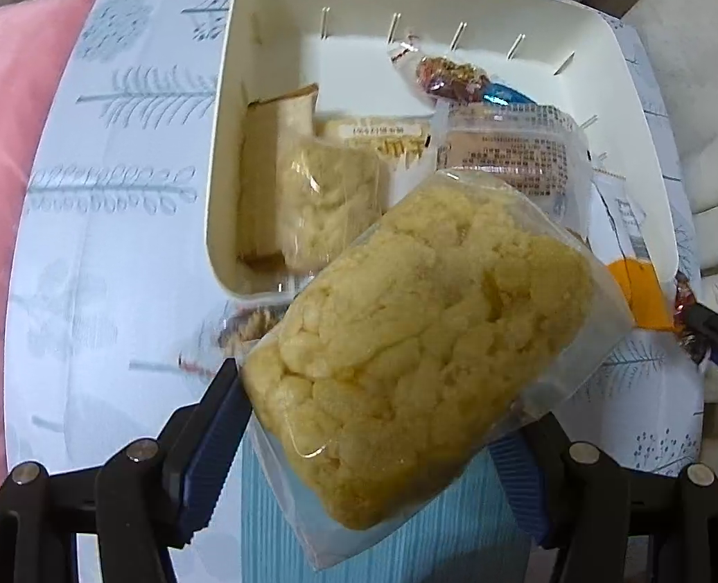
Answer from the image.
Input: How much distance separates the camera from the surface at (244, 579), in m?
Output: 0.259
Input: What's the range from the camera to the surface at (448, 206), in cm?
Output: 9.9
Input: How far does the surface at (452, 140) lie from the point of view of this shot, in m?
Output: 0.261
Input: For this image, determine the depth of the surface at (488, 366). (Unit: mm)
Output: 85
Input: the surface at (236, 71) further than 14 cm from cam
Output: Yes.
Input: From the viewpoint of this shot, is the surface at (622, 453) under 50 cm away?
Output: Yes.
